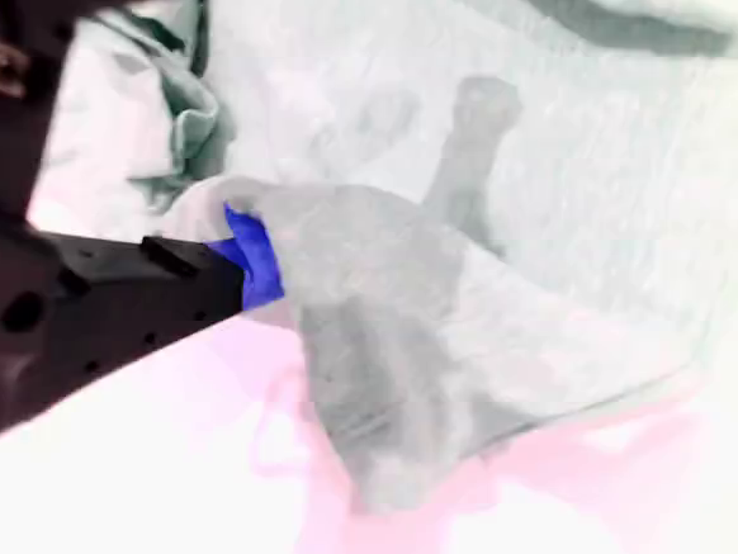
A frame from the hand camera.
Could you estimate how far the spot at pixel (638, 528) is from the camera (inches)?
around 3.9 inches
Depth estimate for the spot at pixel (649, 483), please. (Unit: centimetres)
around 9.9 centimetres
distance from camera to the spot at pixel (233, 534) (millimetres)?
around 170 millimetres
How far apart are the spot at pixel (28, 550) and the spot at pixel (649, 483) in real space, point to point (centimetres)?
around 32.7 centimetres
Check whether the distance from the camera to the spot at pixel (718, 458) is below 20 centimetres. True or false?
true
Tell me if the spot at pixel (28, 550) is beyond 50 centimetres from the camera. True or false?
false
